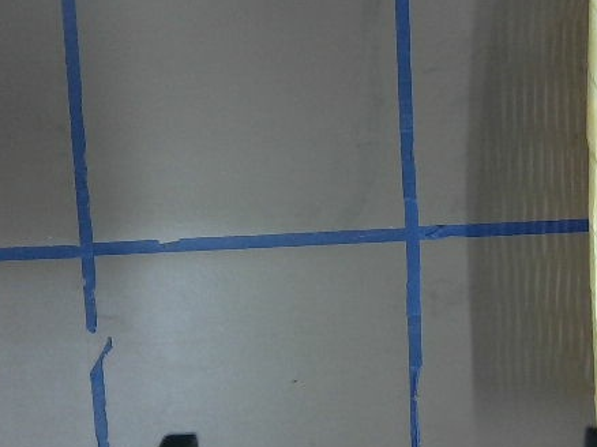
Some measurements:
distance from camera to point <423, 14>:
17.5 inches.
point <359, 83> depth from viewpoint:
17.9 inches.
line length point <206, 342> to point <359, 83>:
8.8 inches.
point <263, 14> distance from viewpoint:
17.9 inches.
estimated 3D distance, point <97, 259> to point <17, 323>:
3.2 inches.
point <206, 342> z-depth:
19.0 inches.
